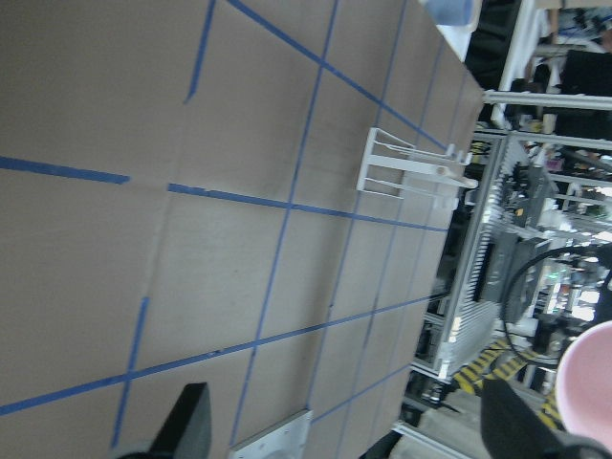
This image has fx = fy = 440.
### What's the depth of the surface at (353, 338) in this frame? [inches] Leave out the unit.
39.4

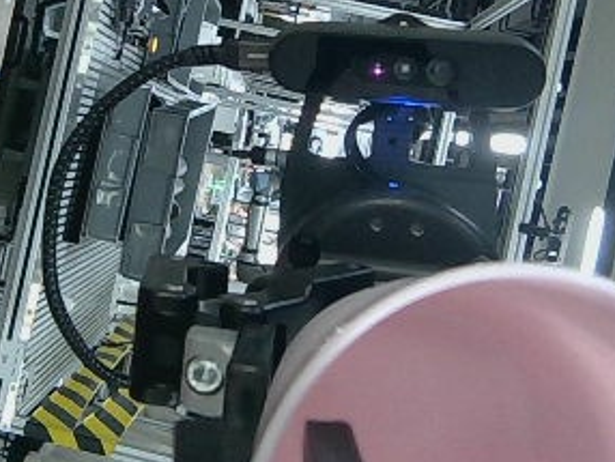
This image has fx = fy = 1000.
### What's the depth of the surface at (246, 347) in this frame? [inches] Leave out the unit.
8.7

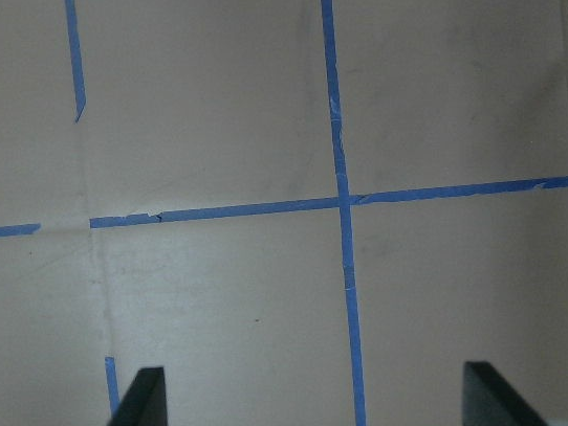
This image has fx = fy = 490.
### What's the depth of the surface at (53, 0) in this frame? [inches] Leave out the unit.
18.1

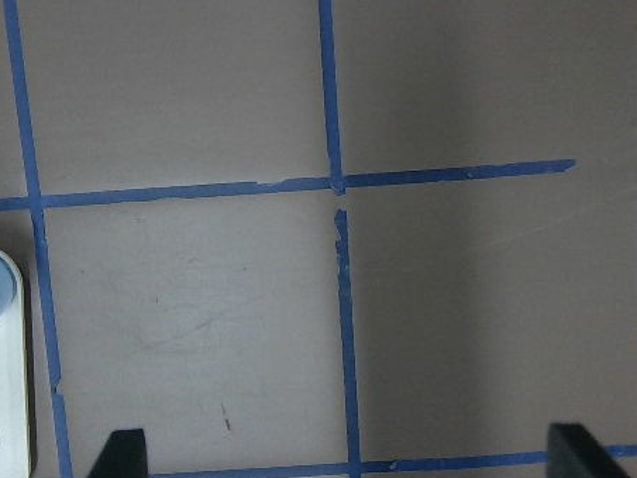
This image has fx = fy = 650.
### What's the depth of the surface at (9, 178) in this frame? [inches] Leave out the unit.
20.0

